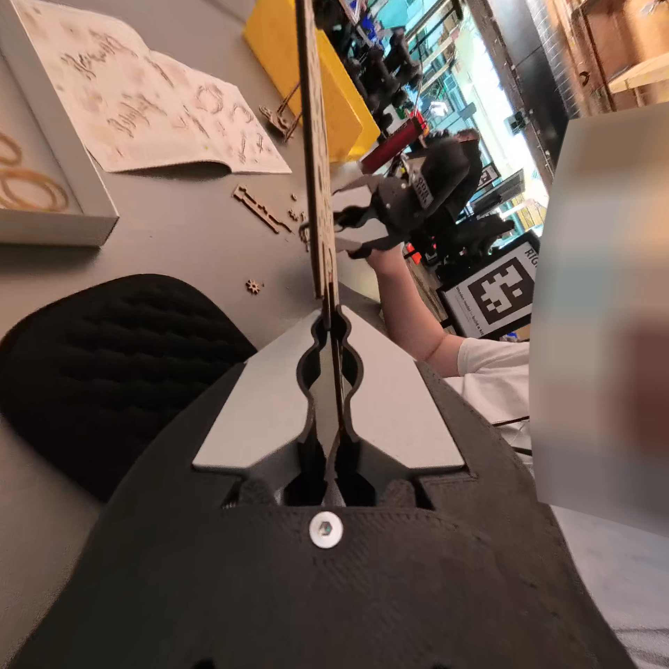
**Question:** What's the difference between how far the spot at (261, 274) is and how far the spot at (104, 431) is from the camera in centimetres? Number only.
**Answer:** 16.7

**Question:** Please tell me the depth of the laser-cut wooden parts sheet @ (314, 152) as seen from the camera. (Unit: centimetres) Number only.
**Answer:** 8.9

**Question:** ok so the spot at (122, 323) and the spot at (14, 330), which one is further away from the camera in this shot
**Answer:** spot at (122, 323)

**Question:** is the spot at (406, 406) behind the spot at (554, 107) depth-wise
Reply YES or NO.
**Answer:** NO

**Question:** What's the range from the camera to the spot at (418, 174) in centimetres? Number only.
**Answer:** 33.2

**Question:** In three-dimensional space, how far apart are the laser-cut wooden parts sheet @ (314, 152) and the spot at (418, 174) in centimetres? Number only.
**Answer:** 29.6

